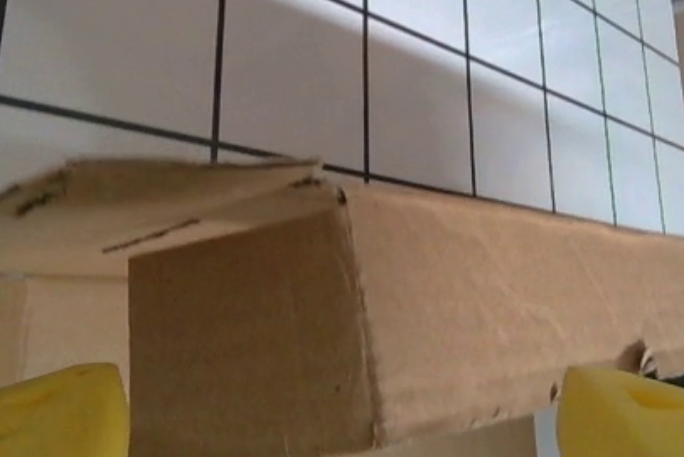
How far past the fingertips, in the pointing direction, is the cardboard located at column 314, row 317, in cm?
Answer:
3.6 centimetres
